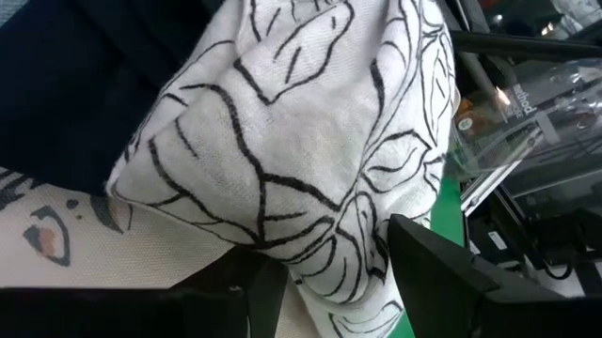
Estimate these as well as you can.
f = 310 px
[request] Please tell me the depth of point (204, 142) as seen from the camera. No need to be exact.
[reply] ~0.07 m
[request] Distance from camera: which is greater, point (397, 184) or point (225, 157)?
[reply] Point (397, 184)
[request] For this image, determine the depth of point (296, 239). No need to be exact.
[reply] ~0.08 m
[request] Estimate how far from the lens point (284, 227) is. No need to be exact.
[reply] ~0.07 m
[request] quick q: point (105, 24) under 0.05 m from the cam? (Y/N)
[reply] N
